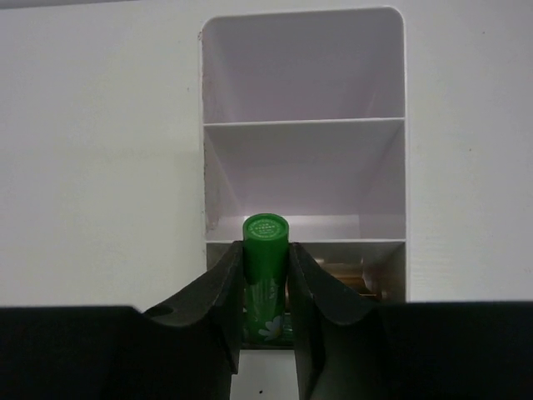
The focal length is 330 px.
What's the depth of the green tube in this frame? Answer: 5.2 inches.
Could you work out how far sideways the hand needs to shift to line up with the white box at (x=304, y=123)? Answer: 0.7 inches right.
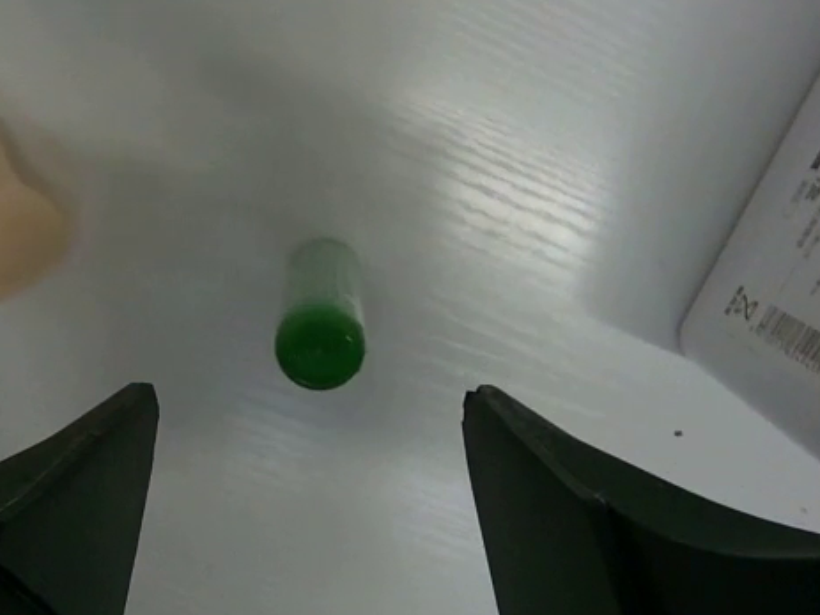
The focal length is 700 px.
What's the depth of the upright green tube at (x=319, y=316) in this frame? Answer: 5.2 inches.
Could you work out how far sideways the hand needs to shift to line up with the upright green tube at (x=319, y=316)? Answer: 0.1 inches right.
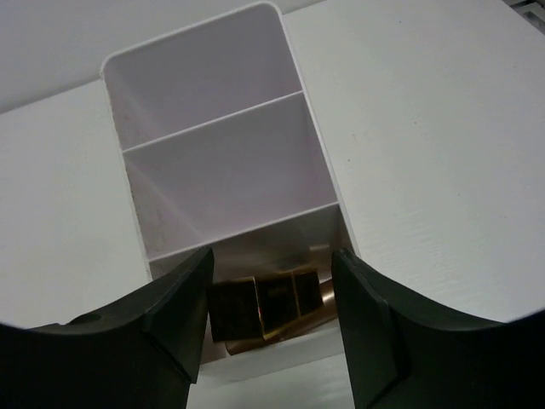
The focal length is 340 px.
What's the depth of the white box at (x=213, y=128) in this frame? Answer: 6.4 inches.
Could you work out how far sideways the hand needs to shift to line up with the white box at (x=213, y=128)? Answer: 1.1 inches left.
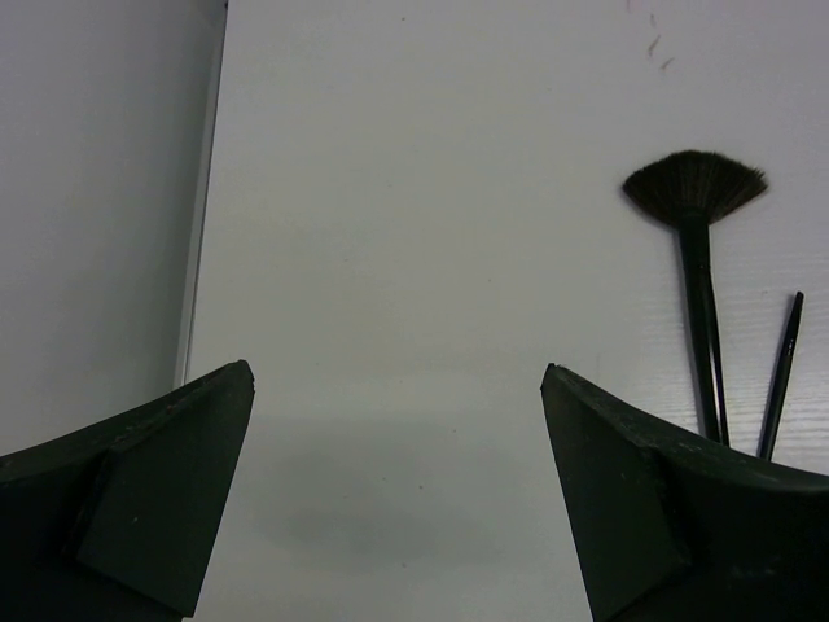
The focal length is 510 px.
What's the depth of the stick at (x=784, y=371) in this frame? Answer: 11.0 inches.
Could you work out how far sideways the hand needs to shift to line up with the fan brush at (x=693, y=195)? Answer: 6.9 inches right.
